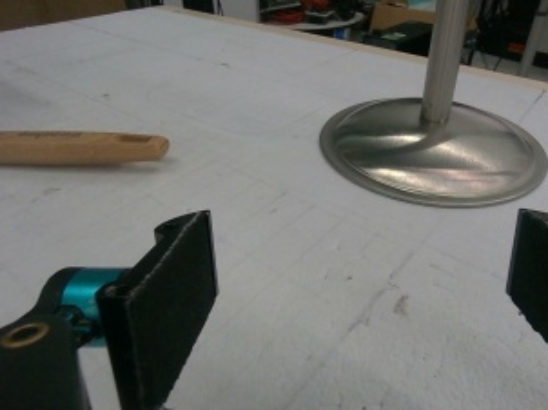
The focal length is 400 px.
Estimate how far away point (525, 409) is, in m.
0.127
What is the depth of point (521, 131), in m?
0.272
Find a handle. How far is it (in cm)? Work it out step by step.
Position in the image: (64, 146)
Edges: (67, 131), (67, 165)
Size in pixels = 165 − 131 = 34 px
Real size ≈ 2.0 cm
Distance = focal length × real size ÷ size in pixels = 400 × 2.0 ÷ 34 = 23.5 cm
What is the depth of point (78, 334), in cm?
6.2
